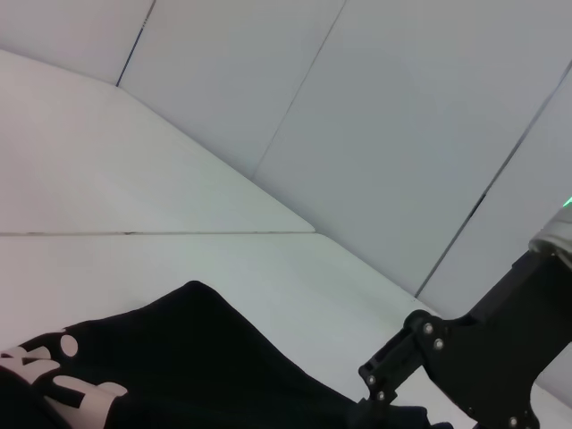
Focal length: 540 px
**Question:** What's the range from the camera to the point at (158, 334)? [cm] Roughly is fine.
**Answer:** 40 cm

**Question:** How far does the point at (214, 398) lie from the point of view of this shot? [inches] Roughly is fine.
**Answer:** 15 in

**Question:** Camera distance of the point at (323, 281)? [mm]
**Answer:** 740 mm

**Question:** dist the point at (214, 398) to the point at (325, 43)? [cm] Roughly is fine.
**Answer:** 76 cm

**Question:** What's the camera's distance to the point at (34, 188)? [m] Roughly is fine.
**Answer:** 0.54 m

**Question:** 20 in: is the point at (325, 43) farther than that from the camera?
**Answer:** Yes

